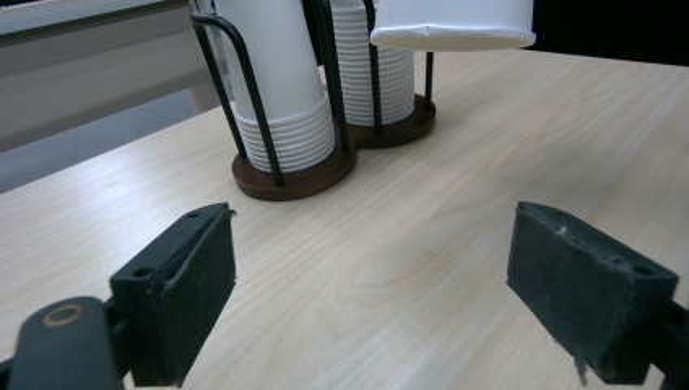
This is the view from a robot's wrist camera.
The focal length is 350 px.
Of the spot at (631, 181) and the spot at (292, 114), the spot at (631, 181) is lower.
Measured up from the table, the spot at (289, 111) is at 6.1 centimetres.
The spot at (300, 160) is 2.2 centimetres above the table.
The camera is 15.6 centimetres above the table.
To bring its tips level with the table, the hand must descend 8.1 centimetres.
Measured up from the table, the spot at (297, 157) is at 2.5 centimetres.
